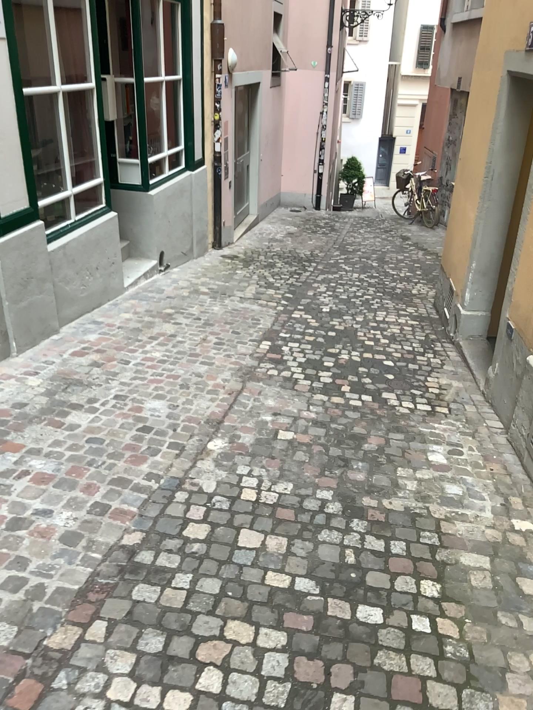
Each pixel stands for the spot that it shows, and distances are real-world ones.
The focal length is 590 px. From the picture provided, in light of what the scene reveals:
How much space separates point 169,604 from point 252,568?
354 mm

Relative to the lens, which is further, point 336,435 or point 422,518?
point 336,435

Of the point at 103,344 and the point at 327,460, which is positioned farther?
the point at 103,344

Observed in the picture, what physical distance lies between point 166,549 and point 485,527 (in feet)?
4.51

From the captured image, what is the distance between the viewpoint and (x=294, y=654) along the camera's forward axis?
6.13 ft

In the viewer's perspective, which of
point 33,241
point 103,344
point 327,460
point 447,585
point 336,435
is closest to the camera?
point 447,585

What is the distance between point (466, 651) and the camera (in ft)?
6.34

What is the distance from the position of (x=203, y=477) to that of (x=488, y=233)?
3.02m

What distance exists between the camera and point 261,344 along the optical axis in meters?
4.46

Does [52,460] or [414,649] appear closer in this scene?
[414,649]

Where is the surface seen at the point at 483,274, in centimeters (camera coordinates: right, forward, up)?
(172, 466, 57)

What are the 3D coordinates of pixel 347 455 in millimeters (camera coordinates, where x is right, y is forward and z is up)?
(428, 3105, -566)

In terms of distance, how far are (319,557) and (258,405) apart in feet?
4.43

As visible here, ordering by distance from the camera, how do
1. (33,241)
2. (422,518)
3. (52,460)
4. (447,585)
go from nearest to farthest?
(447,585), (422,518), (52,460), (33,241)

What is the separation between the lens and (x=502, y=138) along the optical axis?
4238mm

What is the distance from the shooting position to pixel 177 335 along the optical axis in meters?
4.48

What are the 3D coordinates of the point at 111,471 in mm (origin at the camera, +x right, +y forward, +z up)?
(-729, 2793, -587)

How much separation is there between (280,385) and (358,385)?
0.53 metres

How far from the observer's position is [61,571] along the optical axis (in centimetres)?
216

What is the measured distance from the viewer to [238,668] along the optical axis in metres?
1.79

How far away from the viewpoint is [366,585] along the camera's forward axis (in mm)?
2207

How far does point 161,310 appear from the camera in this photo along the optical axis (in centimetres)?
490

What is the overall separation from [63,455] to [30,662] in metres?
1.18
